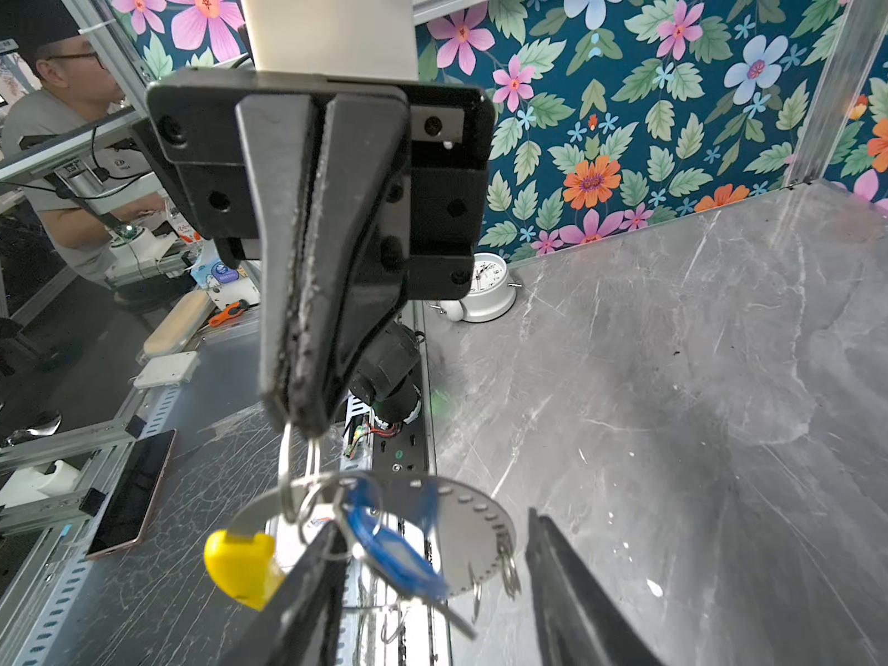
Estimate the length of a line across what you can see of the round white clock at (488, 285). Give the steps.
Actual span: about 11.7 cm
Opposite edges: (457, 321), (506, 265)
Span in the image = sqrt((506 - 457)^2 + (321 - 265)^2) = 74 px
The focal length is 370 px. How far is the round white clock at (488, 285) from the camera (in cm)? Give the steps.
Depth = focal length * actual span / span in the image = 370 * 11.7 / 74 = 58.5 cm
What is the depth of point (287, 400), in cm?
6.9
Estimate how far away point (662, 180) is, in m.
0.697
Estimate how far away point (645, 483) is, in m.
0.391
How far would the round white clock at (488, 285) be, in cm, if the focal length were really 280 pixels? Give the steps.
Depth = focal length * actual span / span in the image = 280 * 11.7 / 74 = 44.3 cm
